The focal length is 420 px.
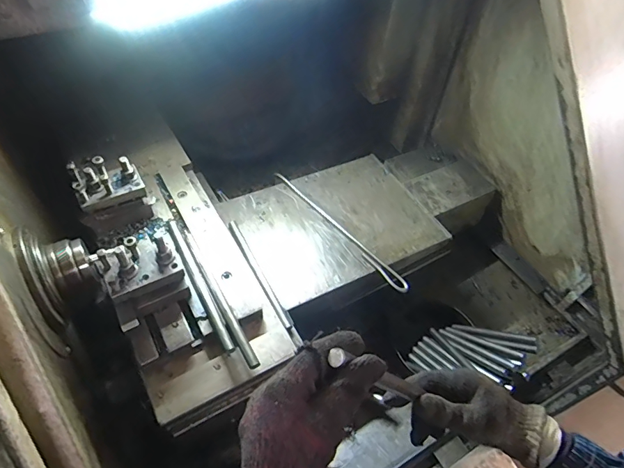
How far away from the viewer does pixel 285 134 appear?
1249 millimetres

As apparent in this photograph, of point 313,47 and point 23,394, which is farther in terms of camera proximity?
point 313,47

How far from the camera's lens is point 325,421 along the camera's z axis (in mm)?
305

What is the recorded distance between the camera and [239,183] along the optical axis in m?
1.278

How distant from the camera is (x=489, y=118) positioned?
3.348 feet

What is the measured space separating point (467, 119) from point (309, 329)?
681 mm

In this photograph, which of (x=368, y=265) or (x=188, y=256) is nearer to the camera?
(x=188, y=256)

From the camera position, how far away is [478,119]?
106.2 centimetres

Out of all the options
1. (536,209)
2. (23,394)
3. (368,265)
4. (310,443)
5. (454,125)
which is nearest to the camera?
(310,443)

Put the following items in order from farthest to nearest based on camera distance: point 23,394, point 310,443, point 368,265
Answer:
point 368,265
point 23,394
point 310,443

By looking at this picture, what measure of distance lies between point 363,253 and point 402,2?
1.810 ft

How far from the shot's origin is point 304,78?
44.80 inches

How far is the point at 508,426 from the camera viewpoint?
1.370 ft

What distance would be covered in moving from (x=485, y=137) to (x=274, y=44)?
58.2 cm

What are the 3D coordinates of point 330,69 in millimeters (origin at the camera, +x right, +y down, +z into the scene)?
(48, -428, 1107)

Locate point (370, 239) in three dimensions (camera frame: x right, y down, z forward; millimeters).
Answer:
(117, 11, 857)

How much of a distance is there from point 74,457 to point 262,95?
0.997m

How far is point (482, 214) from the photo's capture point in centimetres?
111.6

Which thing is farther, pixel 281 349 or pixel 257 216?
pixel 257 216

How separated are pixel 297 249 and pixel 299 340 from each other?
0.613ft

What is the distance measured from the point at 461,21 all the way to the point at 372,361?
90.2 centimetres

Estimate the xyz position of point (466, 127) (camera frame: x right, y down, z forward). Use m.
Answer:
(0.408, -0.282, 1.121)

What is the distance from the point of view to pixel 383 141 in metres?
1.254
